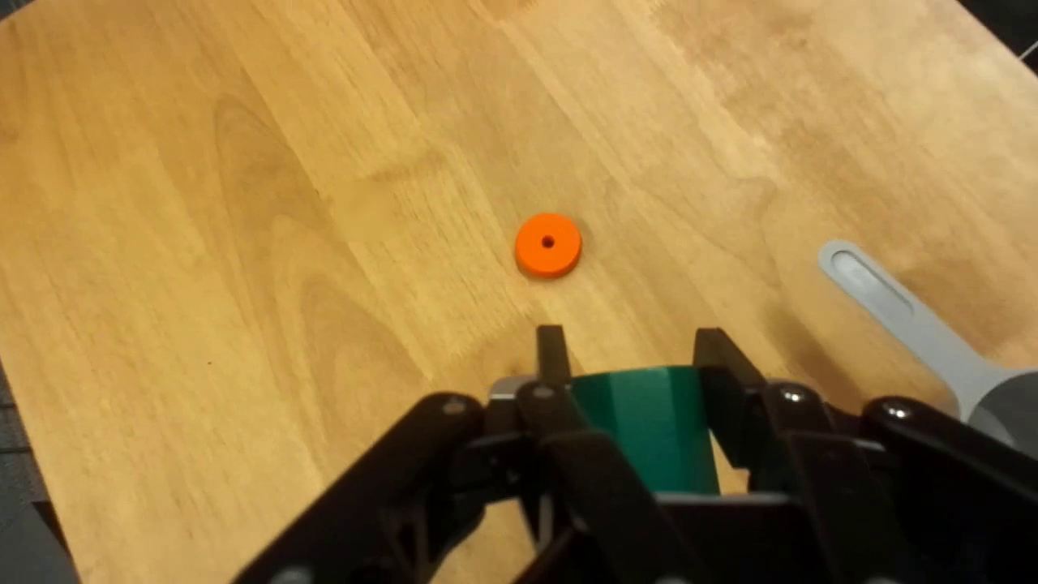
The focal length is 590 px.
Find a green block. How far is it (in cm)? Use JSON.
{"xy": [639, 402], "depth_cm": 15.4}
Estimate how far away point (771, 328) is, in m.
0.317
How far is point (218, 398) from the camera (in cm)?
34.3
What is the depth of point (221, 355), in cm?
34.9
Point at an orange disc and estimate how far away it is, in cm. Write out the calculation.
Position in the image: (549, 244)
Opposite edges: (516, 245), (581, 245)
Size in pixels = 581 - 516 = 65 px
Actual size ≈ 3.7 cm
Depth = focal length · actual size / size in pixels = 590 · 3.7 / 65 = 33.6 cm
